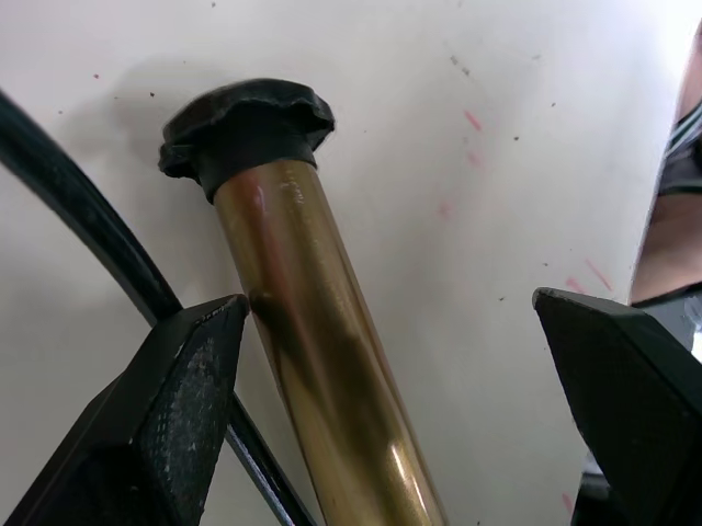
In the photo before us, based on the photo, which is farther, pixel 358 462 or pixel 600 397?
pixel 358 462

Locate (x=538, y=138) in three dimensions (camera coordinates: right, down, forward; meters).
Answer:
(0.096, -0.064, 0.220)

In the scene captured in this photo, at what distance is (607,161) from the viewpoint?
0.827 ft

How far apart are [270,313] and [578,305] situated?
0.224 ft

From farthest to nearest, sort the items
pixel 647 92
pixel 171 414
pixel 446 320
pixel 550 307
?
1. pixel 647 92
2. pixel 446 320
3. pixel 550 307
4. pixel 171 414

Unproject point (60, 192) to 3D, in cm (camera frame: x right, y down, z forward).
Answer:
(-4.9, -1.2, 7.2)

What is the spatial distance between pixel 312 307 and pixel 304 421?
1.08 inches

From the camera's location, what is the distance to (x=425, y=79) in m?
0.187

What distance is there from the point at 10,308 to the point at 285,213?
0.067 metres

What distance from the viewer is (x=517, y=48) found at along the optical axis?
0.753 ft

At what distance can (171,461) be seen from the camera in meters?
0.062

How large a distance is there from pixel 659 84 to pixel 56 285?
1.273ft

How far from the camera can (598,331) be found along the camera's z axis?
0.078m

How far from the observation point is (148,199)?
0.385 feet

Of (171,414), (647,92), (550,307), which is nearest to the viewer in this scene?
(171,414)

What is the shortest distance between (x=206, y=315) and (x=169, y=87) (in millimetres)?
84

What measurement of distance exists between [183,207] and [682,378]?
4.62 inches

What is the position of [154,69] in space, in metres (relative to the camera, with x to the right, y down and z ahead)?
(-0.059, -0.058, 0.128)

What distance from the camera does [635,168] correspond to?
0.881ft

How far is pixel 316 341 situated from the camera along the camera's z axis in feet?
0.336

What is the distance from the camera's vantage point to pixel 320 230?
0.359 ft

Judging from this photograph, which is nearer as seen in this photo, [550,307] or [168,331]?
[168,331]

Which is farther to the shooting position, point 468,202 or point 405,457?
point 468,202
